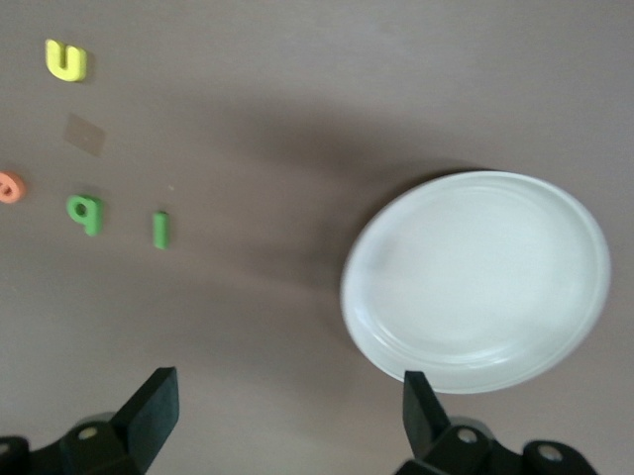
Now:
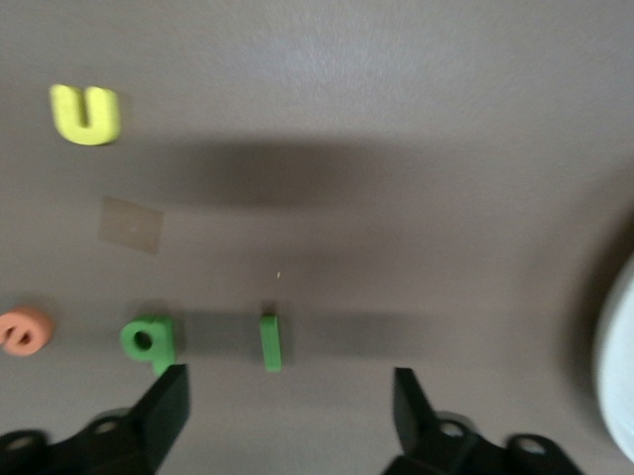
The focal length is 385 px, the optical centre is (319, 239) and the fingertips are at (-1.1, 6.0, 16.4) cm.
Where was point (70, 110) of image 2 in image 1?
[55, 56]
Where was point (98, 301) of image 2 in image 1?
[57, 178]
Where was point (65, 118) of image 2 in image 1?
[51, 60]
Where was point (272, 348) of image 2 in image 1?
[160, 234]
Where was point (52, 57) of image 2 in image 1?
[48, 21]
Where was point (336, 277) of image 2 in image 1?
[207, 198]
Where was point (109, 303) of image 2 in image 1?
[64, 181]
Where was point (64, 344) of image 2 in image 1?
[32, 202]
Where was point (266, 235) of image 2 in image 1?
[168, 160]
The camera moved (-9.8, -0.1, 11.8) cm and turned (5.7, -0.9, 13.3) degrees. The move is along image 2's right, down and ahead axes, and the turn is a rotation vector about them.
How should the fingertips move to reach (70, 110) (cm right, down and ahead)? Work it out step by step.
In image 1: (55, 56)
Lens distortion: small
Without the rotation = (55, 56) rotated by (-5.7, 0.9, -13.3) degrees = (43, 163)
Disparity in y = 163 - 110 = 53 px
Pixels from centre = 163 - 239 = -76 px
Depth = (focal length · move down - pixels from centre · move ahead) / disparity = (385 · (-0.1) - (-76) · 11.8) / 53 = (-38.5 - (-896.8)) / 53 = 858.3 / 53 = 16.2 cm
Right of the camera = (x - centre x) · depth / focal length = (70 - 319) · 16.2 / 385 = -10.5 cm
Down from the camera = (y - centre y) · depth / focal length = (110 - 239) · 16.2 / 385 = -5.4 cm
From the fingertips = (right, down, depth) - fingertips = (-10.5, -5.4, 16.2) - (-1.1, 6.0, 16.4) = (-9.4, -11.4, -0.2) cm
Between the fingers? no
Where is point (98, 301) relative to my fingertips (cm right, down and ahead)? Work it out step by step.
In image 1: (57, 178)
Lens distortion: small, but the parallax is too slight for a reliable depth
Depth ≈ 20.1 cm
Right of the camera ≈ -11.7 cm
Down from the camera ≈ 3.3 cm
From the fingertips = (right, down, depth) - fingertips = (-11.7, 3.3, 20.1) - (-1.1, 6.0, 16.4) = (-10.6, -2.7, 3.7) cm
Between the fingers? no
